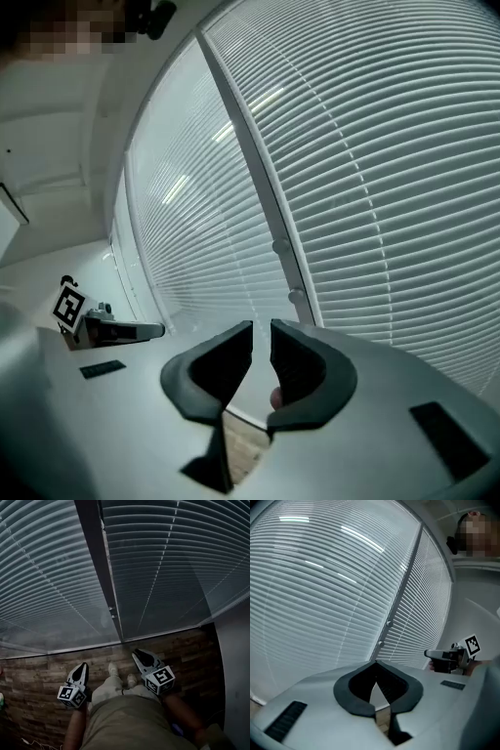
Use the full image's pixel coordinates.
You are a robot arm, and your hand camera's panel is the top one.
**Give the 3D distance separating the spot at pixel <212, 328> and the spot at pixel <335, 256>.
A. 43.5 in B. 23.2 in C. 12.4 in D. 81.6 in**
B

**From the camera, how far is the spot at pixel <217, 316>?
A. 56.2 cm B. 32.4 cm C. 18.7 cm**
A

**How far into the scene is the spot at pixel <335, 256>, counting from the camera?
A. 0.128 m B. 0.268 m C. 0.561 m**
B

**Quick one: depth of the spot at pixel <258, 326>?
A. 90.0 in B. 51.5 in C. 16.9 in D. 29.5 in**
C

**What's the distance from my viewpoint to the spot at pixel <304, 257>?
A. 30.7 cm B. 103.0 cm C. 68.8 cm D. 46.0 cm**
A

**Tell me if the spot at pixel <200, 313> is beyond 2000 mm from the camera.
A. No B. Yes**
A

